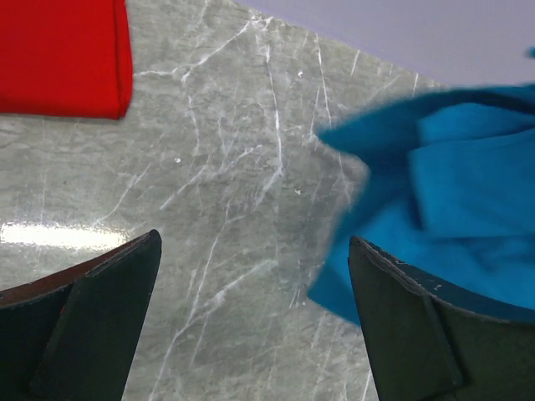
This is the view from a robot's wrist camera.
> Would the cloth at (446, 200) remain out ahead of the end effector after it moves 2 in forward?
yep
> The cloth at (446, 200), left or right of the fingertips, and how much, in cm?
right by 13.3 cm
